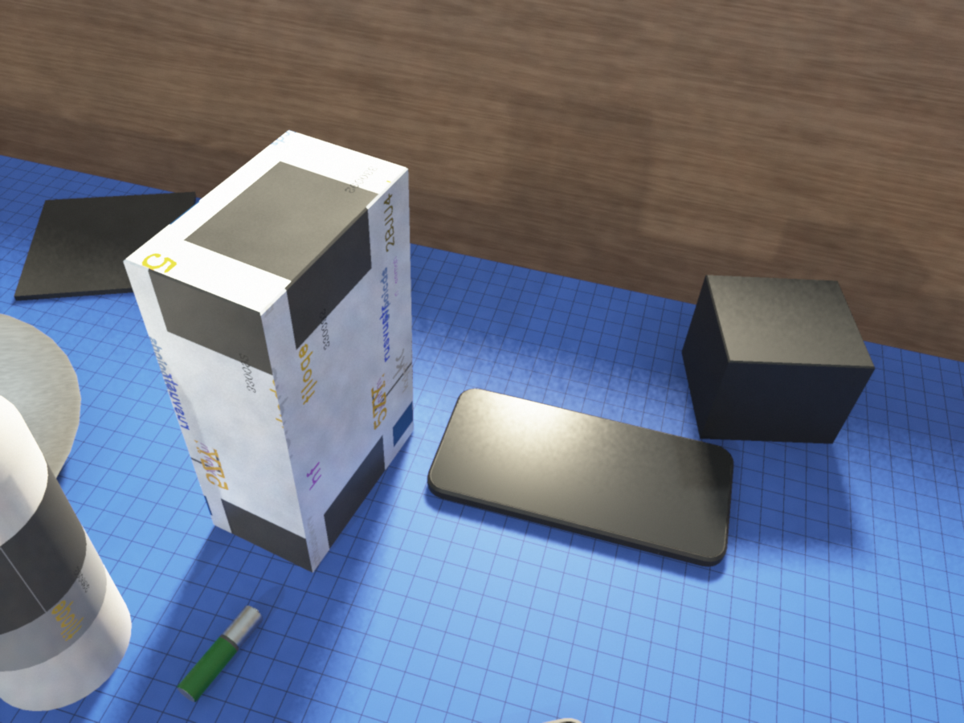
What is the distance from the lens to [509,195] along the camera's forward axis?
75.0 centimetres

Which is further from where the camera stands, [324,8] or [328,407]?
[324,8]

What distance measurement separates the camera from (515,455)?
1.464ft

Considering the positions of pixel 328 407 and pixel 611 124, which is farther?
pixel 611 124

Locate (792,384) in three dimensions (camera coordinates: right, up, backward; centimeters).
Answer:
(16.3, -1.2, -43.6)

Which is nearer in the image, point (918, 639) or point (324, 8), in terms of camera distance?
point (918, 639)

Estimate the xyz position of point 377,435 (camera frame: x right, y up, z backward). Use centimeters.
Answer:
(-5.3, -3.7, -41.6)

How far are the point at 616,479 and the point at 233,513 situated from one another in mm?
195

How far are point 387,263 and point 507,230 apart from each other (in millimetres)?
435

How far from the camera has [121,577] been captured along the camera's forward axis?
1.299 ft

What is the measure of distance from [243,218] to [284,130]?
0.492m

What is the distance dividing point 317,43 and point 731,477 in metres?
0.496

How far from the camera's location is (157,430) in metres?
0.457

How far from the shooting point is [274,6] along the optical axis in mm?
684

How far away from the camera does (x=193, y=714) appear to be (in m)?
0.354

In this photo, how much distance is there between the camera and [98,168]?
86.9cm

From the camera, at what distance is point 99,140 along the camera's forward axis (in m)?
0.841

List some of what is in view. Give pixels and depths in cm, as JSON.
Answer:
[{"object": "tile", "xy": [93, 243], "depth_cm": 55.9}]
